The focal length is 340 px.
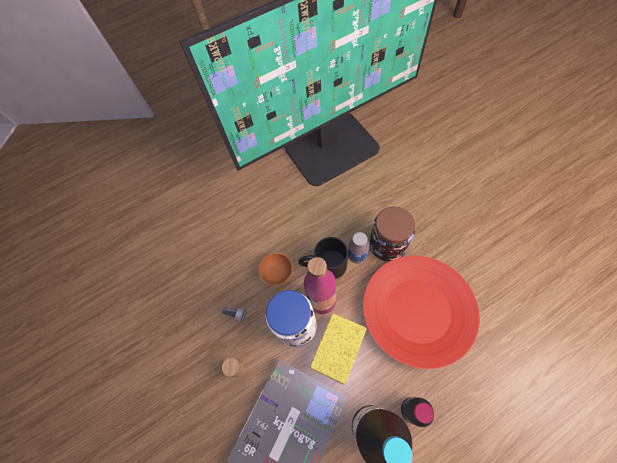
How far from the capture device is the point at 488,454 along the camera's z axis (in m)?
0.61

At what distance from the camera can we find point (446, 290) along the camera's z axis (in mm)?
736

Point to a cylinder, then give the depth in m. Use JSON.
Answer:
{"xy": [232, 367], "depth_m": 0.671}

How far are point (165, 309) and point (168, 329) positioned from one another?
0.148 ft

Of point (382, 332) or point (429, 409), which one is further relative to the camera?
point (382, 332)

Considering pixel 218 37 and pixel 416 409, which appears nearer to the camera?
pixel 218 37

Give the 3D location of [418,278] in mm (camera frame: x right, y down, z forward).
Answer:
(243, 103, 754)

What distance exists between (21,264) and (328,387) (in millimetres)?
807

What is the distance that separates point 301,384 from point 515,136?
82.0cm

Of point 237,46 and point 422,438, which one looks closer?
point 237,46

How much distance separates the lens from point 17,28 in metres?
0.77

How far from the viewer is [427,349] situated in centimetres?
68.9

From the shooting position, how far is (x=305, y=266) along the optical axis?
0.77m

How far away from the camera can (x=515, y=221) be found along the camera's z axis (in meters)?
0.80

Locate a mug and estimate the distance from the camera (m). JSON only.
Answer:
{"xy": [331, 255], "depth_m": 0.794}

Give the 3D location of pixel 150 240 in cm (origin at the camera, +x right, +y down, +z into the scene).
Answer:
(-39.3, 2.2, 85.0)

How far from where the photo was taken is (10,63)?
2.811ft

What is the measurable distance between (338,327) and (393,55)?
0.61 metres

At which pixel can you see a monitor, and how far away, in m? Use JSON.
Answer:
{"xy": [307, 76], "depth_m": 0.678}

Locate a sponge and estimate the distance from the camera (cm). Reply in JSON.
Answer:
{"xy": [338, 349], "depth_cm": 67.0}

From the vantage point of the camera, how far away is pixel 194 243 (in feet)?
2.75
